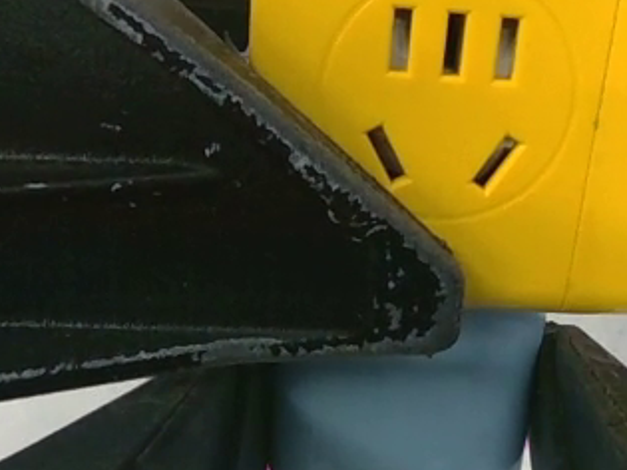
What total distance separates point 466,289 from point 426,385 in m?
0.021

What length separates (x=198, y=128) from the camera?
0.318ft

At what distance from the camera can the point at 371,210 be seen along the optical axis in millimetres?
100

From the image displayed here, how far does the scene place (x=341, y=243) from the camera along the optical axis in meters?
0.103

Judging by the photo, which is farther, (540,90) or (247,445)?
(247,445)

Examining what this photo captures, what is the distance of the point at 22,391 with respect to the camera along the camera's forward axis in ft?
0.337

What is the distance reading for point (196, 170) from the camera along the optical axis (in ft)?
0.324

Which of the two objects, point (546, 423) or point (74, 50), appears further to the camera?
point (546, 423)

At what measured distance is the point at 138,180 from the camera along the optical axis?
0.098 metres

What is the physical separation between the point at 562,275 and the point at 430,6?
0.127 ft

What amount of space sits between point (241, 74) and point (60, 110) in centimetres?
2.0

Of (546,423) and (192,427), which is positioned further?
(546,423)

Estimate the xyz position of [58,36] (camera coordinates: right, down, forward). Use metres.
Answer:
(-0.026, -0.020, 0.092)

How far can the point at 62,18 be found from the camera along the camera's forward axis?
9.1 centimetres

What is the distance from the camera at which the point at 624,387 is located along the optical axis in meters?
0.105

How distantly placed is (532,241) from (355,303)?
0.024 meters

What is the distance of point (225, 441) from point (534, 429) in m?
0.048

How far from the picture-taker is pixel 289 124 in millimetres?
96

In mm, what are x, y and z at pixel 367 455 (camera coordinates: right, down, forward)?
(8, 33, 131)

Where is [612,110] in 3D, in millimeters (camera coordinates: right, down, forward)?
(37, -15, 102)
